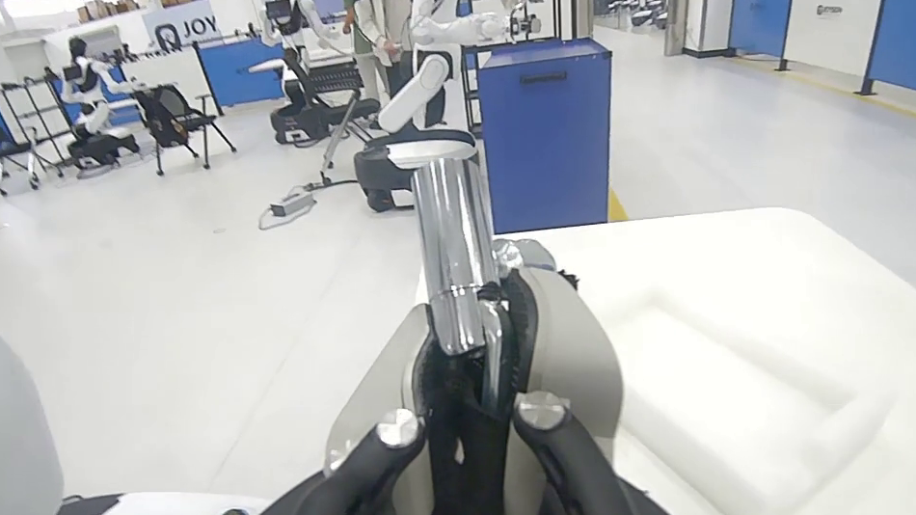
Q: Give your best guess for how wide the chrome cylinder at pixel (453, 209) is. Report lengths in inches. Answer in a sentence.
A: For the chrome cylinder at pixel (453, 209), the width is 0.7 inches.
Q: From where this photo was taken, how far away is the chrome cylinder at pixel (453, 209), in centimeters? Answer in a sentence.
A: Measured from the camera, the chrome cylinder at pixel (453, 209) is 11.7 centimeters away.
